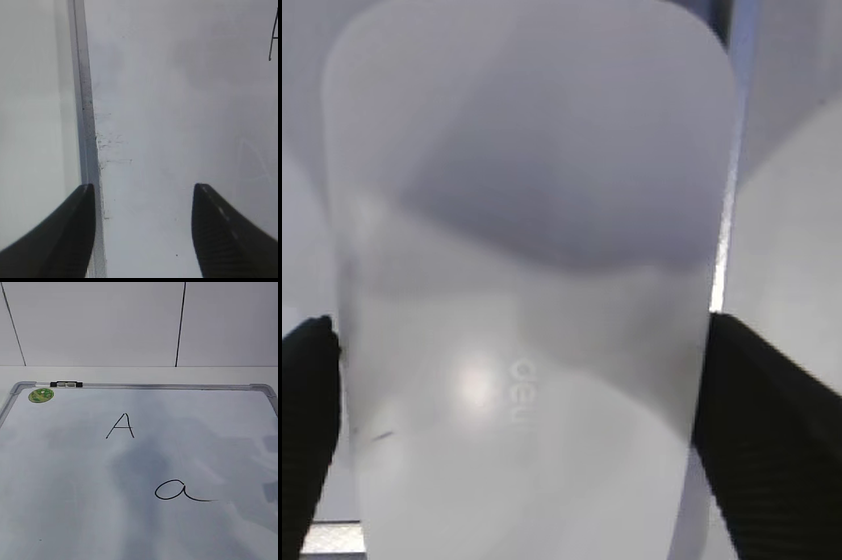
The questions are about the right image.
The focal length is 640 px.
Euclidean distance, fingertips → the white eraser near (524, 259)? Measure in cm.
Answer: 2.8 centimetres.
